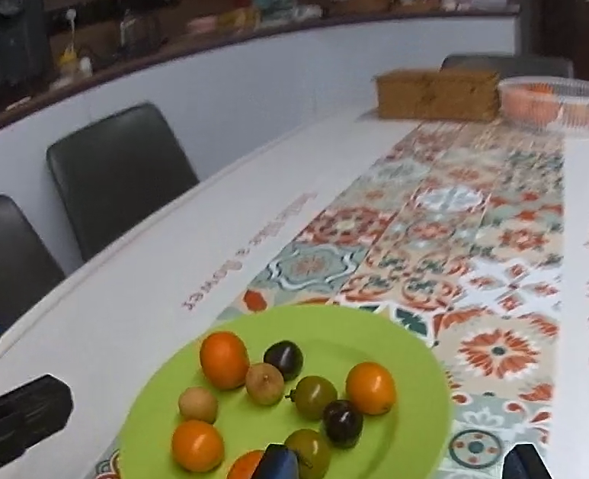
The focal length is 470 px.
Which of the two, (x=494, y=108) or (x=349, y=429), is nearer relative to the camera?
(x=349, y=429)

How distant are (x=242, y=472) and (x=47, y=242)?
99.3cm

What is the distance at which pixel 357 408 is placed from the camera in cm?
26.4

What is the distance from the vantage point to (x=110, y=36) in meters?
1.563

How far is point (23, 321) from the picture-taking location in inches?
20.23

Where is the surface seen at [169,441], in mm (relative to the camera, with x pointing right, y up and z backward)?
(-88, -127, -285)

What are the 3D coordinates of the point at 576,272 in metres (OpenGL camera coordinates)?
(0.255, -0.023, -0.373)

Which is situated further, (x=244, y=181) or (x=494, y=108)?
(x=494, y=108)

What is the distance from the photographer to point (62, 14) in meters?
1.361

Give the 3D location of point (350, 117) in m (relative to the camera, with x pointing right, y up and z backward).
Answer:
(0.121, 0.288, -1.073)

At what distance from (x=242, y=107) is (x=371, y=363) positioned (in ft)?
4.887

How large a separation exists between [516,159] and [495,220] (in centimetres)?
23.6

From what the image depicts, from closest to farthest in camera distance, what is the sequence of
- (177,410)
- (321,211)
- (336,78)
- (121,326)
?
1. (177,410)
2. (121,326)
3. (321,211)
4. (336,78)

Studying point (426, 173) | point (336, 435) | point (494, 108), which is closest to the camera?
point (336, 435)

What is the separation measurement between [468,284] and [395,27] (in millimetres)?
1691

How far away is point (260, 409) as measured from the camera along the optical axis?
30.0 cm

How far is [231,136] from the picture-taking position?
160.2cm

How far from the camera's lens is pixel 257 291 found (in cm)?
45.1

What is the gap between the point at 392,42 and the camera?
1817 millimetres

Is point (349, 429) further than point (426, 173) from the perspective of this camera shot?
No

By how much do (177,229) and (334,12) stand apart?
1.747 meters

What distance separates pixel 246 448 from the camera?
10.78 inches

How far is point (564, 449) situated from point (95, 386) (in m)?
0.368
